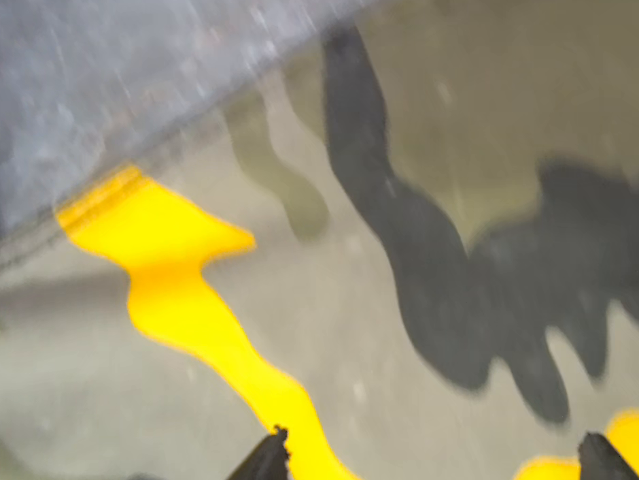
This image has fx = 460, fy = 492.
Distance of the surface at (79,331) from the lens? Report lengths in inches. ~7.6 in
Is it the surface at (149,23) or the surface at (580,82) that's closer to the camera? the surface at (580,82)
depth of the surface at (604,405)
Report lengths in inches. ~4.7 in
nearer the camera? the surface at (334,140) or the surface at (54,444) the surface at (334,140)
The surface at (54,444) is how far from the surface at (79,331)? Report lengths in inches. ~2.1 in
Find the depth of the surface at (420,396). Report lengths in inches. ~5.7 in
